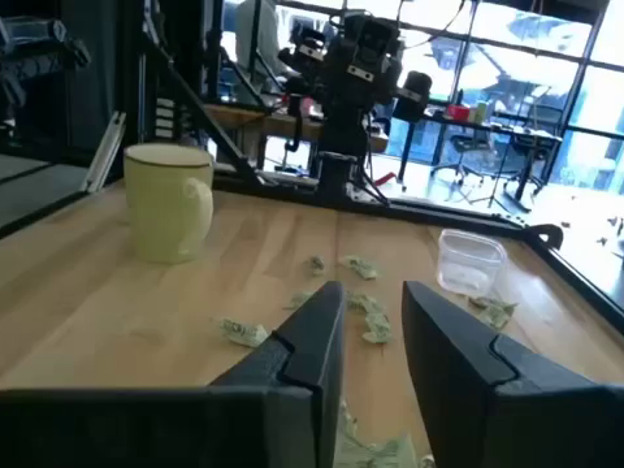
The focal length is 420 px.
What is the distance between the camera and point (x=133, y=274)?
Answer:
The camera is 46 centimetres from point (x=133, y=274).
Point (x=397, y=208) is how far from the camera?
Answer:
I'd say 76 centimetres.
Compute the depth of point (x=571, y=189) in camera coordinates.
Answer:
410 centimetres, roughly.
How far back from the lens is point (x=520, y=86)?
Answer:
It's roughly 397 centimetres from the lens.
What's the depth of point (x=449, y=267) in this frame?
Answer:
About 52 centimetres.
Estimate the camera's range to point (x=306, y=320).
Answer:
The camera is 8 centimetres from point (x=306, y=320).
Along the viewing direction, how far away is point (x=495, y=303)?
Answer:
It's roughly 49 centimetres from the lens.
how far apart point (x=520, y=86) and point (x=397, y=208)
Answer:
About 398 centimetres.
